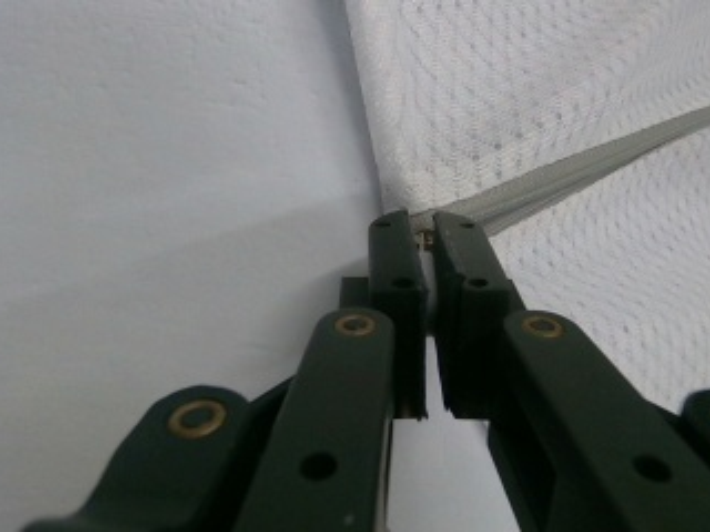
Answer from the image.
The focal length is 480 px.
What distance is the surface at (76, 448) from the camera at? 10.8 centimeters
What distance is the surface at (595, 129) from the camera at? 16.8 centimeters
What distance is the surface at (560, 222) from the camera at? 15.9 centimeters
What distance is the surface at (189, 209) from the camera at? 12.1 centimeters
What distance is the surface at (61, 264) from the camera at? 10.9 centimeters
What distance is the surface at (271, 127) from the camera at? 12.5 centimeters
